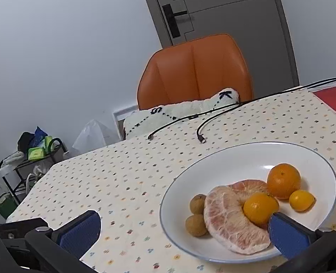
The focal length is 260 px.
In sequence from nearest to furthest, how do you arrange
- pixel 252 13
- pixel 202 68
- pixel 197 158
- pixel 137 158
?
1. pixel 197 158
2. pixel 137 158
3. pixel 202 68
4. pixel 252 13

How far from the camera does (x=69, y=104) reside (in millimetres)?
1933

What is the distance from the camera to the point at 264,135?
18.07 inches

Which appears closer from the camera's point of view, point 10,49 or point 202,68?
point 202,68

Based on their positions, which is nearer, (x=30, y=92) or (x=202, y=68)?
(x=202, y=68)

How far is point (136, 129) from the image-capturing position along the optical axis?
3.333ft

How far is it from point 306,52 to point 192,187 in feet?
5.004

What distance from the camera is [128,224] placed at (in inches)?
14.23

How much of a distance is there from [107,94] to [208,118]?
1404 mm

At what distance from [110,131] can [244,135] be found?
1.522m

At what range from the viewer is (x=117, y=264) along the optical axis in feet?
0.968

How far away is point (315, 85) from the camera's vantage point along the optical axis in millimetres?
590

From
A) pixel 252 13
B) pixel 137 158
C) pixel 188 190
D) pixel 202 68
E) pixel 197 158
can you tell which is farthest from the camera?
pixel 252 13

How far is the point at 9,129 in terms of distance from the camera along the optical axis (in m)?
2.026

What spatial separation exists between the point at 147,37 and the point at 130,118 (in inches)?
34.94

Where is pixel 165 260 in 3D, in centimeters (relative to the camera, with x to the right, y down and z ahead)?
(-0.4, 14.2, 27.9)

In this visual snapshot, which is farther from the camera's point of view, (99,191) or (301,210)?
(99,191)

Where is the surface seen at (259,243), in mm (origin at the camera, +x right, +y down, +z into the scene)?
(89, 104, 233)

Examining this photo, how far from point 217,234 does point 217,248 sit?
2.1 cm

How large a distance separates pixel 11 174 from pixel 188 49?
1906mm

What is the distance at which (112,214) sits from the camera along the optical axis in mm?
399

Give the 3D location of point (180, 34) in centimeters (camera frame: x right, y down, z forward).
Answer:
(8.1, -69.6, 170.4)

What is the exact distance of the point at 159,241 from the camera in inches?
12.28
